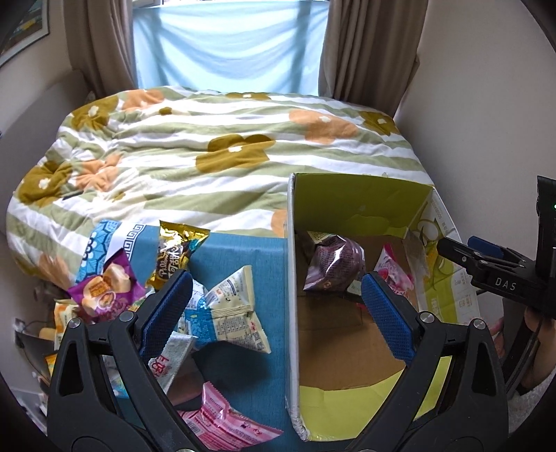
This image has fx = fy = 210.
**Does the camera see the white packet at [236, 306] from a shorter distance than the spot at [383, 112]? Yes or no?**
yes

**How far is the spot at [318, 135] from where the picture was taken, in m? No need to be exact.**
0.80 metres

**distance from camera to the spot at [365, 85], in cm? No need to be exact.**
107 centimetres

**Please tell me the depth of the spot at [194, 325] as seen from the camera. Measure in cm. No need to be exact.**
20 centimetres

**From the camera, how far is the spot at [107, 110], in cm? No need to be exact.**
74 centimetres

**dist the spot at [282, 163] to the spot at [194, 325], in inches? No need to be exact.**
23 inches

